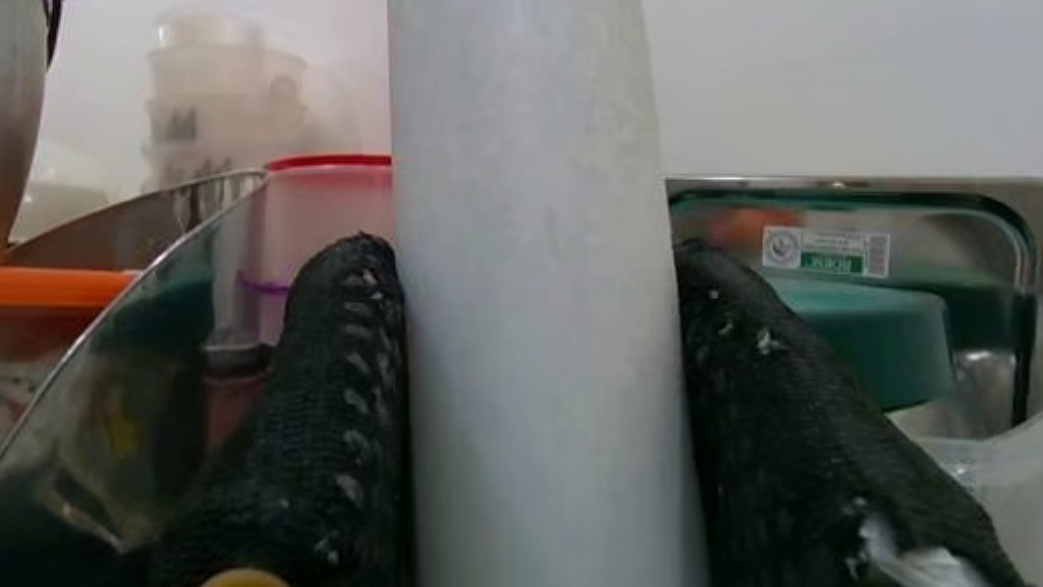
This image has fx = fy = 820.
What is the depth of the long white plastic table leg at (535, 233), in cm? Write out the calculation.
True size ~ 2.8 cm
Edge pixels: (397, 239), (667, 229)
Size in the image = sqrt((667 - 397)**2 + (239 - 229)**2) = 270 px
Depth = focal length * true size / size in the image = 820 * 2.8 / 270 = 8.5 cm
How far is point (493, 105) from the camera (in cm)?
8.5
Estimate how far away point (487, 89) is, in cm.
8.5
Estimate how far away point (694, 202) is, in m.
0.657
